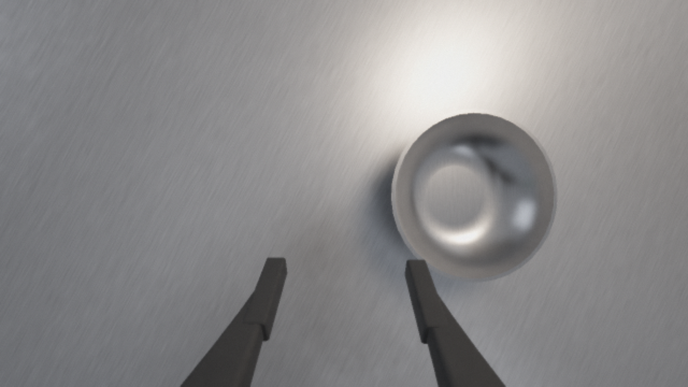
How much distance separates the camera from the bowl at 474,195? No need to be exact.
10 inches

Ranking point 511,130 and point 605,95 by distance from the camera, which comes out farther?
Point 605,95

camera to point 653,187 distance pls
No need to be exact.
10 inches

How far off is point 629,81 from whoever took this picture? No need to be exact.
10 inches

